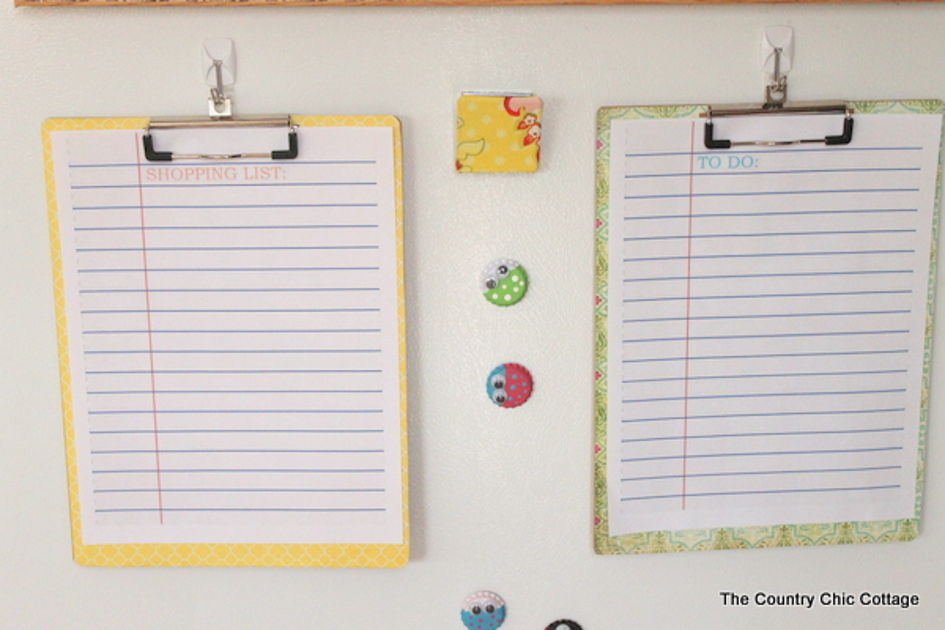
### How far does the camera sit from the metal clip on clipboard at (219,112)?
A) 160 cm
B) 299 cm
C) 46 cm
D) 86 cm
D

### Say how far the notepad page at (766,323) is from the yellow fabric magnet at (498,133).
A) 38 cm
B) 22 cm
B

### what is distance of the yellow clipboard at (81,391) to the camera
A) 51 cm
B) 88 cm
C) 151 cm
B

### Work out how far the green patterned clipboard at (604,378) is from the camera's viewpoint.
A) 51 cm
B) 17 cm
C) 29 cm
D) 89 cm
D

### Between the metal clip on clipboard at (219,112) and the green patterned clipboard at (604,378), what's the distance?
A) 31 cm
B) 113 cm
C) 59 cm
A

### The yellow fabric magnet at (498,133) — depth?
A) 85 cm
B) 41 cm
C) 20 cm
A

